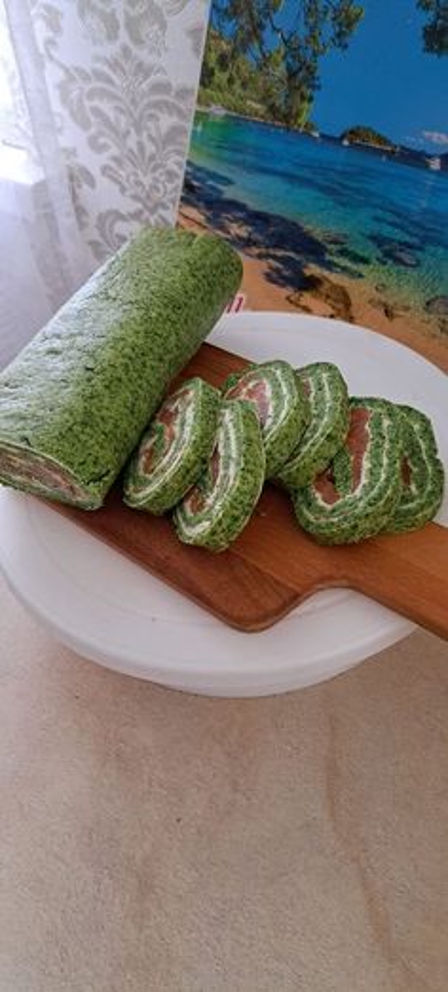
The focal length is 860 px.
[request] Along its longest axis, how long is the sliced roll piece at (224, 482) (cm)? Number only.
[reply] 7.5
[request] How far into the scene is the sliced roll piece at (224, 482), counting from the camera (cm)? Number only.
[reply] 43.1
